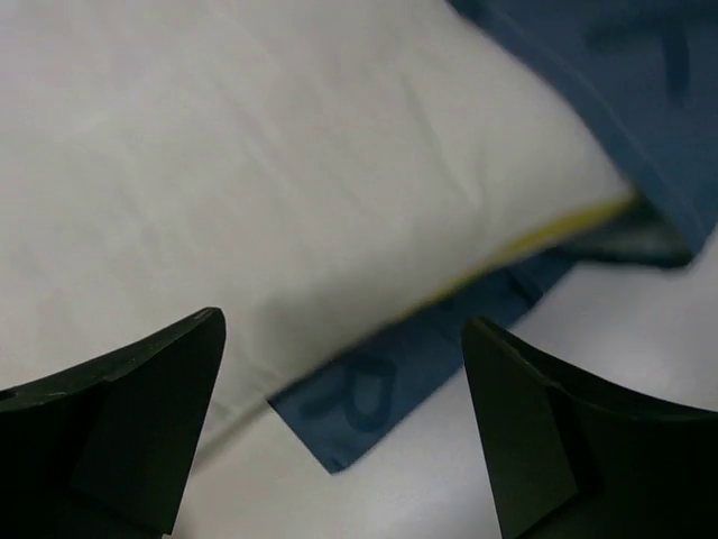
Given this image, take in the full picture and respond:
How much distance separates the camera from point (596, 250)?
0.790 feet

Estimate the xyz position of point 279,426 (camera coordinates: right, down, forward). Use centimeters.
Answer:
(-5.0, 9.5, 26.8)

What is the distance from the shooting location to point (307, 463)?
0.867 feet

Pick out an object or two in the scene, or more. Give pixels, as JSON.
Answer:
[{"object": "pillow", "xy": [258, 170]}]

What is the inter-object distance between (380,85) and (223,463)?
0.767ft

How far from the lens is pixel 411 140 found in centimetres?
19.1

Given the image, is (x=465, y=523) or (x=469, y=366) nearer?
(x=469, y=366)

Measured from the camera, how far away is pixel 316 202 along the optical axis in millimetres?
193

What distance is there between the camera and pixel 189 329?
12.3 cm

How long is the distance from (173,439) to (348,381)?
16.3 centimetres

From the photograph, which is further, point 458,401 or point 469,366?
point 458,401

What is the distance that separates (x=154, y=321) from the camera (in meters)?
0.198

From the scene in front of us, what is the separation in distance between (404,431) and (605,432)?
0.211 meters

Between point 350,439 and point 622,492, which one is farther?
point 350,439

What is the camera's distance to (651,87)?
6.79 inches

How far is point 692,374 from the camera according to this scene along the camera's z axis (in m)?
0.247

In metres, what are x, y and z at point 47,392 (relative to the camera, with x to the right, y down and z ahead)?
(-0.057, 0.022, 0.078)
